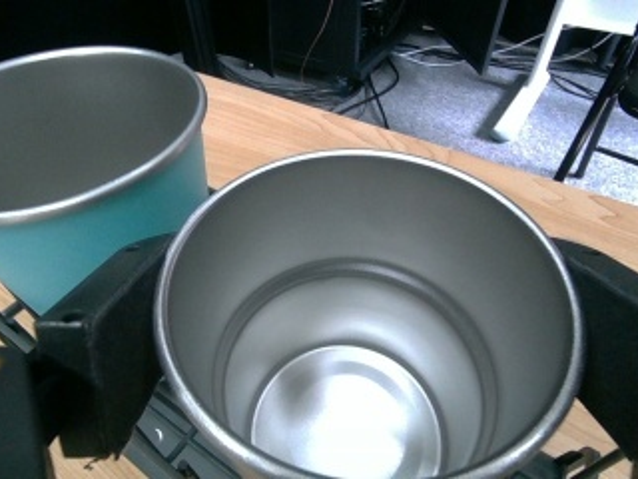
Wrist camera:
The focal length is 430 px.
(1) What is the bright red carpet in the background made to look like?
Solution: The carpet in the background is grey, not red.
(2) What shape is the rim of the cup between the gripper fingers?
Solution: The rim is round.
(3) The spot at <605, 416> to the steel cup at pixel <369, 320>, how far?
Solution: 6.4 cm
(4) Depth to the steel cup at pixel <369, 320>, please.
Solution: 12.7 cm
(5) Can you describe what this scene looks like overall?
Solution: Two open metal cups are seen from above near a light wood surface, one of them between black gripper fingers. Beyond the surface there is a grey carpeted floor with tangled cables, dark equipment and a white furniture leg.
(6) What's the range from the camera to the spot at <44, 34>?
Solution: 118.8 cm
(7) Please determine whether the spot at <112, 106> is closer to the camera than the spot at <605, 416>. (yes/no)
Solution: no
